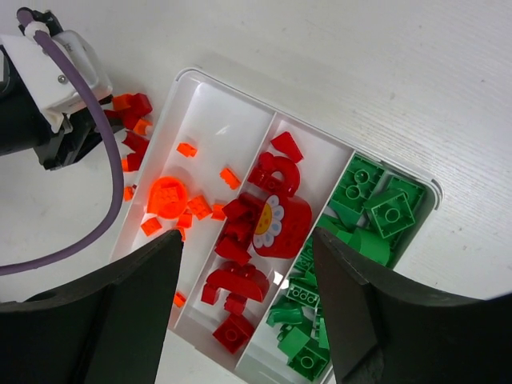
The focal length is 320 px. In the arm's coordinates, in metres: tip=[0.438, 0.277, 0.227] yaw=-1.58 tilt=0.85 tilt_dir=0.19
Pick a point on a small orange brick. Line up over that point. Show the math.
Small orange brick: at (200, 207)
Where the gripper would land: (287, 208)
Offset right in the picture ≈ -0.099 m
Offset up in the picture ≈ -0.003 m
Picture right, in the arm's axes = (cos(yaw), sin(yaw)) = (cos(-1.58), sin(-1.58)) = (-0.009, -1.000)
Picture up, in the arm's axes = (-sin(yaw), cos(yaw)) = (1.000, -0.009)
Move = offset right × picture right + offset up × picture up = -0.099 × (-0.009, -1.000) + (-0.003) × (1.000, -0.009) = (-0.002, 0.099) m
Target = tip + move = (0.438, 0.277) + (-0.002, 0.099) = (0.436, 0.376) m
Length of the move = √((-0.002)² + 0.099²) = 0.099 m
Lined up before moving (within 0.02 m)? 0.099 ≥ 0.02, so no
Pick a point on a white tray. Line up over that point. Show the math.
White tray: at (232, 127)
Where the gripper would land: (287, 208)
Offset right in the picture ≈ -0.064 m
Offset up in the picture ≈ 0.082 m
Picture right, in the arm's axes = (cos(yaw), sin(yaw)) = (cos(-1.58), sin(-1.58)) = (-0.009, -1.000)
Picture up, in the arm's axes = (-sin(yaw), cos(yaw)) = (1.000, -0.009)
Move = offset right × picture right + offset up × picture up = -0.064 × (-0.009, -1.000) + 0.082 × (1.000, -0.009) = (0.083, 0.063) m
Target = tip + move = (0.438, 0.277) + (0.083, 0.063) = (0.521, 0.340) m
Length of the move = √(0.083² + 0.063²) = 0.104 m
Lined up before moving (within 0.02 m)? 0.104 ≥ 0.02, so no
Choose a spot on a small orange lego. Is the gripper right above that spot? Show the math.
Small orange lego: at (228, 175)
Where the gripper would land: (287, 208)
Offset right in the picture ≈ -0.068 m
Offset up in the picture ≈ 0.031 m
Picture right, in the arm's axes = (cos(yaw), sin(yaw)) = (cos(-1.58), sin(-1.58)) = (-0.009, -1.000)
Picture up, in the arm's axes = (-sin(yaw), cos(yaw)) = (1.000, -0.009)
Move = offset right × picture right + offset up × picture up = -0.068 × (-0.009, -1.000) + 0.031 × (1.000, -0.009) = (0.032, 0.068) m
Target = tip + move = (0.438, 0.277) + (0.032, 0.068) = (0.470, 0.345) m
Length of the move = √(0.032² + 0.068²) = 0.075 m
Lined up (within 0.02 m)? 0.075 ≥ 0.02, so no
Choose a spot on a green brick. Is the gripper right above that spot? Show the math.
Green brick: at (390, 214)
Where the gripper would land: (287, 208)
Offset right in the picture ≈ 0.090 m
Offset up in the picture ≈ -0.005 m
Picture right, in the arm's axes = (cos(yaw), sin(yaw)) = (cos(-1.58), sin(-1.58)) = (-0.009, -1.000)
Picture up, in the arm's axes = (-sin(yaw), cos(yaw)) = (1.000, -0.009)
Move = offset right × picture right + offset up × picture up = 0.090 × (-0.009, -1.000) + (-0.005) × (1.000, -0.009) = (-0.006, -0.090) m
Target = tip + move = (0.438, 0.277) + (-0.006, -0.090) = (0.432, 0.187) m
Length of the move = √((-0.006)² + (-0.090)²) = 0.090 m
Lined up (within 0.02 m)? 0.090 ≥ 0.02, so no
